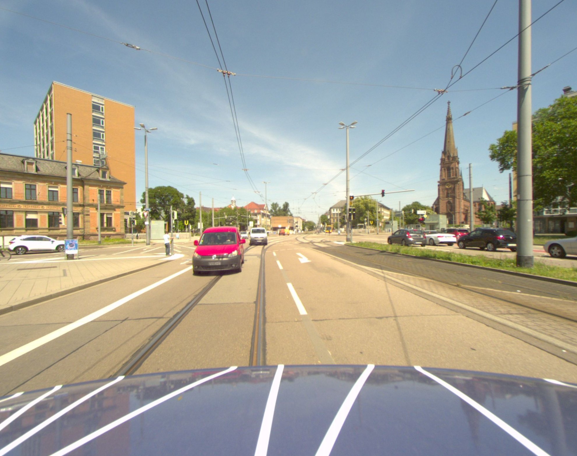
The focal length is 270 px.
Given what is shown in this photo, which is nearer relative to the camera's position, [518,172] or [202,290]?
[202,290]

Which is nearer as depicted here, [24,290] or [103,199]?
[24,290]

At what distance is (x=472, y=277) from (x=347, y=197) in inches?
917

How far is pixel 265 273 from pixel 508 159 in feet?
150

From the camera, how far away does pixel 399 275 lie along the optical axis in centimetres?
914

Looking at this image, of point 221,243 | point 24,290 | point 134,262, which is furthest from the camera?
point 134,262

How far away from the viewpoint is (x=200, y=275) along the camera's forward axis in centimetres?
1026

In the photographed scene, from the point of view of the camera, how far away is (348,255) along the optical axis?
636 inches

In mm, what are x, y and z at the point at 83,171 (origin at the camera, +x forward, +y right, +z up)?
(46172, -36285, 9984)

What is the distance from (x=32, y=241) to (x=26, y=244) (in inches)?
19.1

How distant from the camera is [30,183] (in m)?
39.7

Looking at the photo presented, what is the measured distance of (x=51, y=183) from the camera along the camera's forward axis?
1636 inches

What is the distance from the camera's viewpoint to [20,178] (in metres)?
38.9

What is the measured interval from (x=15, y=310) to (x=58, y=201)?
4843 centimetres

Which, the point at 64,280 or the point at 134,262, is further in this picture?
the point at 134,262

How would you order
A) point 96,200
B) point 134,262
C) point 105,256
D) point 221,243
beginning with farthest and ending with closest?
point 96,200 > point 105,256 > point 134,262 > point 221,243

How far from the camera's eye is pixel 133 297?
7064 mm

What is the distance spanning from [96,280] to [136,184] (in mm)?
78239

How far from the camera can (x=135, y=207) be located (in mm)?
75567

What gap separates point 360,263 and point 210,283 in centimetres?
691

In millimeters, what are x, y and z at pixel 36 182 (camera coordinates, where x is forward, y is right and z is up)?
(40237, -39035, 7066)

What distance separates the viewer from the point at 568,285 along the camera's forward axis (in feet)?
22.8

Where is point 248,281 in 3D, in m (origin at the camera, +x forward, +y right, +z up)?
(8.79, -1.34, -1.79)
